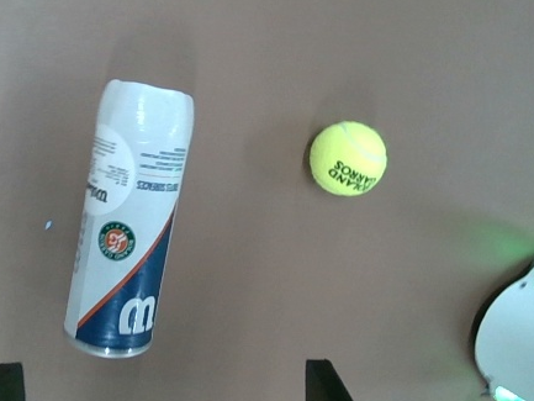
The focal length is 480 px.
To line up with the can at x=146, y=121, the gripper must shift left.
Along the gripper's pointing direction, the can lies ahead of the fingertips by 19.4 cm.
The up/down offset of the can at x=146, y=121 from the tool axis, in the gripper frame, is 9.1 cm up.
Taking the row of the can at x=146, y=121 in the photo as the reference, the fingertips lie below it.
